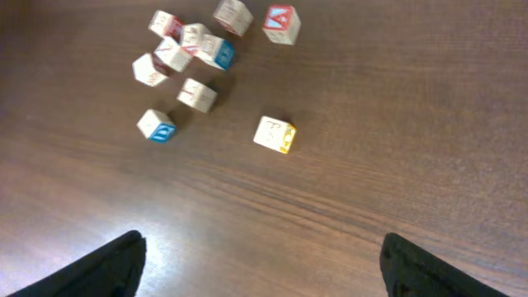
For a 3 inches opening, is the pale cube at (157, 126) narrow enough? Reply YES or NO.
YES
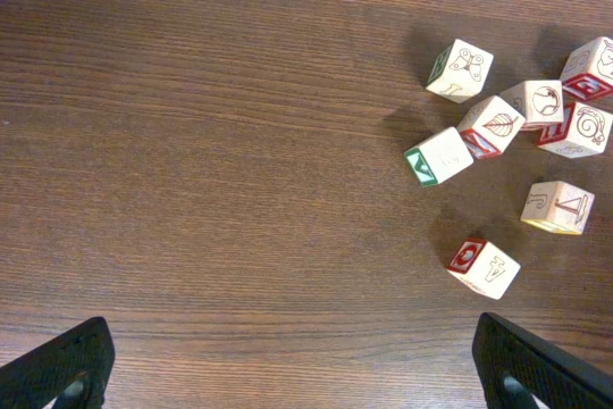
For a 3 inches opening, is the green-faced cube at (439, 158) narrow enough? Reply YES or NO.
YES
